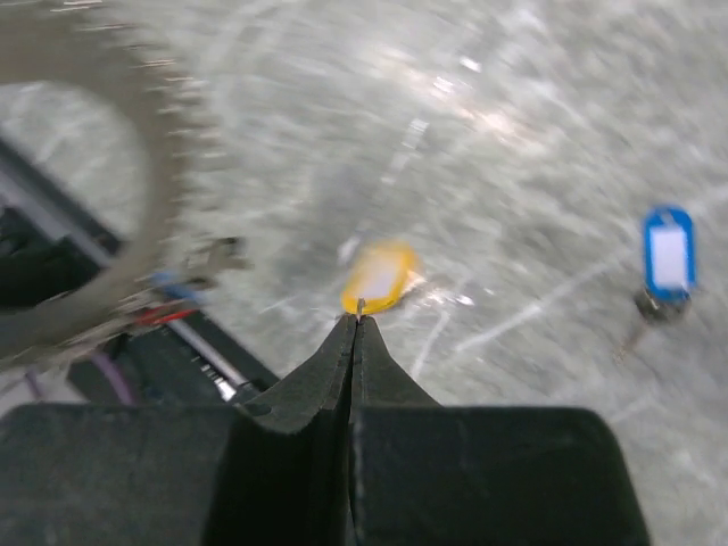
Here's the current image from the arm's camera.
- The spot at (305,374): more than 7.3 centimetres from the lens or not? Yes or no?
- Yes
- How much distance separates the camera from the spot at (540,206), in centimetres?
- 26 centimetres
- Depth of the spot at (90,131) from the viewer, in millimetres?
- 403 millimetres
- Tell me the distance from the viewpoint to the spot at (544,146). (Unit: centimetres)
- 25 centimetres
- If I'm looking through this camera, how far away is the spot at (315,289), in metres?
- 0.32 metres
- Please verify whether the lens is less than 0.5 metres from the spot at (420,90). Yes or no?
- Yes
